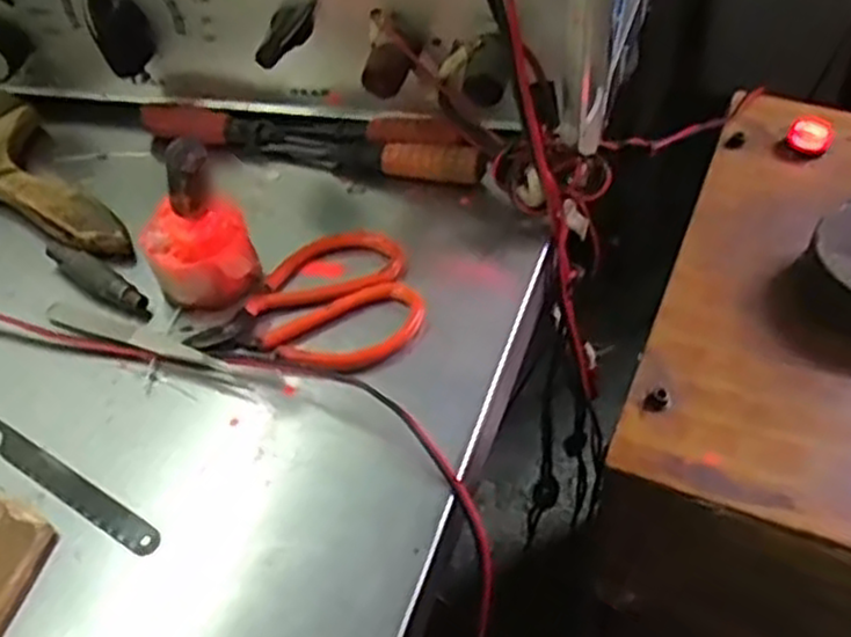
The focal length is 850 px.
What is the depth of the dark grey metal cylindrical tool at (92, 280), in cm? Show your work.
Opposite edges: (47, 245), (151, 315)
Actual span across the line of sight ≈ 6.1 cm
Apparent span = sqrt((151 - 47)^2 + (315 - 245)^2) = 125 px
Depth = focal length * actual span / apparent span = 850 * 6.1 / 125 = 41.5 cm
